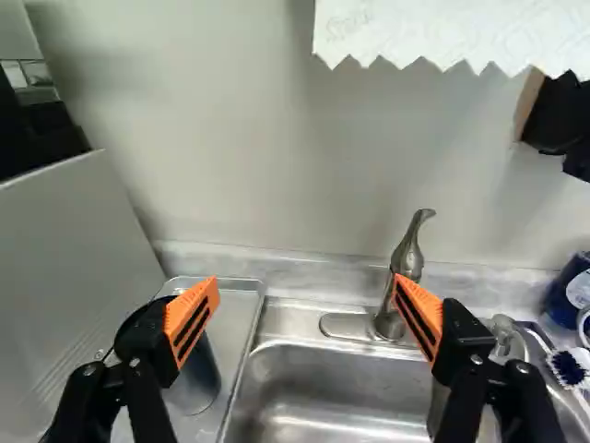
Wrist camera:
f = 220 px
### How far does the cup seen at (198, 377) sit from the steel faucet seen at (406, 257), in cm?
32.6 centimetres

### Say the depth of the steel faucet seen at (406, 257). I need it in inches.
12.8 inches

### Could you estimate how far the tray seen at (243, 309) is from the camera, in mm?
467 millimetres

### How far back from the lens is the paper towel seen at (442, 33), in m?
0.123 metres

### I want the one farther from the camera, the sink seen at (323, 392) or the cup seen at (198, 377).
the sink

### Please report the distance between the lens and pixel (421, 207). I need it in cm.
39.9 centimetres

